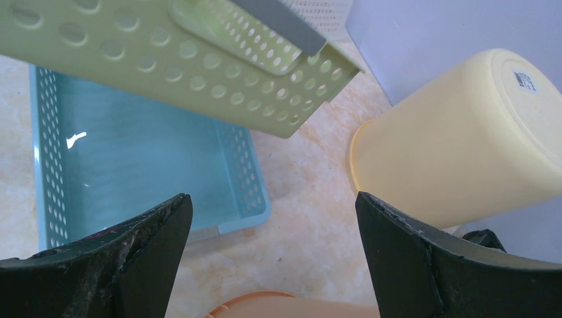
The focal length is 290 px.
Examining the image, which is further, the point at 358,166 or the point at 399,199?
the point at 358,166

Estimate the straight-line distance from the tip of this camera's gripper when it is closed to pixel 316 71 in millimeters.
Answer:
94

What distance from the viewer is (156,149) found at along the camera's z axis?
1.257ft

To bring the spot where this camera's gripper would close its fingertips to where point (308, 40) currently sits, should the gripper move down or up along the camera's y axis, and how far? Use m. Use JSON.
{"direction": "up", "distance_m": 0.089}

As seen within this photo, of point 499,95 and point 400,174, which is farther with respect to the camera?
point 400,174

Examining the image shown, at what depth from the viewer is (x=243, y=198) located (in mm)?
385

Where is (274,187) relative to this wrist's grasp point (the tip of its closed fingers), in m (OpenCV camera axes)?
(-0.007, 0.019, 0.286)

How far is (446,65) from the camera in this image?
0.556 metres

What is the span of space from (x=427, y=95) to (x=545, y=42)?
0.747ft

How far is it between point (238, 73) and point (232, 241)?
0.268 metres

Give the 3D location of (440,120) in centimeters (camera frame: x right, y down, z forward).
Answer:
(19.9, -5.0, 35.6)

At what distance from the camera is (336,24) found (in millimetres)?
623

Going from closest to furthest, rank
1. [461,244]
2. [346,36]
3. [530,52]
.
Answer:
1. [461,244]
2. [530,52]
3. [346,36]

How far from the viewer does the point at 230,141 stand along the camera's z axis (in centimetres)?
40.8

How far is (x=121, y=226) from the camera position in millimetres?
101

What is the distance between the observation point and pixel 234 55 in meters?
0.153

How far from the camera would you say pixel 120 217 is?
333 millimetres

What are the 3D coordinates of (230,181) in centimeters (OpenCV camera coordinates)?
(-7.3, 2.9, 40.8)

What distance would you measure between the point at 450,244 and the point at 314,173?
0.395m

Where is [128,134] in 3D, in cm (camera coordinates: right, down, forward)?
(-20.2, -3.5, 37.6)

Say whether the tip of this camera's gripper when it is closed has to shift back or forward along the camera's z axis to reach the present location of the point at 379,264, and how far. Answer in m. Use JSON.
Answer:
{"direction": "back", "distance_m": 0.033}

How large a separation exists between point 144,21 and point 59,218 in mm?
247

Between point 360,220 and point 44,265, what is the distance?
123mm

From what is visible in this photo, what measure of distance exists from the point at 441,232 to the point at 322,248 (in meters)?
0.351

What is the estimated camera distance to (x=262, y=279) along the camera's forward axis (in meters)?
0.373

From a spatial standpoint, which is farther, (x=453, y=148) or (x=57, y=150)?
(x=453, y=148)

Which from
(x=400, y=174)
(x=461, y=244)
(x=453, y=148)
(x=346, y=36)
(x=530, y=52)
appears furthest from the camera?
(x=346, y=36)
